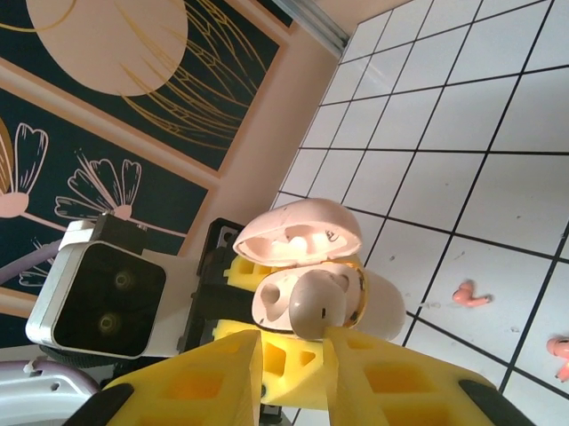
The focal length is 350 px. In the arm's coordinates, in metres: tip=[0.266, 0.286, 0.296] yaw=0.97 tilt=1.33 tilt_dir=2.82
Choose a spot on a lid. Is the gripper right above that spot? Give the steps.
Lid: at (299, 244)
Going straight down, the gripper lands at: (312, 352)
Gap right in the picture: about -0.002 m
Gap up in the picture: about 0.039 m
Picture right, in the arm's axes = (cos(yaw), sin(yaw)) = (cos(0.97), sin(0.97)) = (0.565, 0.825)
Picture up, in the arm's axes = (-sin(yaw), cos(yaw)) = (-0.825, 0.565)
Move = gap right * picture right + gap up * picture up = -0.002 * (0.565, 0.825) + 0.039 * (-0.825, 0.565) = (-0.033, 0.020) m
Goal = tip + move = (0.266, 0.286) + (-0.033, 0.020) = (0.233, 0.306) m
Distance to move = sqrt((-0.033)^2 + 0.020^2) = 0.039 m
Lined up (within 0.02 m)? 0.039 >= 0.02, so no
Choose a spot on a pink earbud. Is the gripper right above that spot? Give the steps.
Pink earbud: at (463, 296)
Going straight down, the gripper lands at: (312, 352)
Gap right in the picture: about -0.050 m (measured parallel to the ground, though from here the point appears right of the landing spot)
Gap up in the picture: about 0.134 m
Picture right, in the arm's axes = (cos(yaw), sin(yaw)) = (cos(0.97), sin(0.97)) = (0.565, 0.825)
Picture up, in the arm's axes = (-sin(yaw), cos(yaw)) = (-0.825, 0.565)
Move = gap right * picture right + gap up * picture up = -0.050 * (0.565, 0.825) + 0.134 * (-0.825, 0.565) = (-0.139, 0.034) m
Goal = tip + move = (0.266, 0.286) + (-0.139, 0.034) = (0.127, 0.320) m
Distance to move = sqrt((-0.139)^2 + 0.034^2) = 0.143 m
Lined up (within 0.02 m)? 0.143 >= 0.02, so no
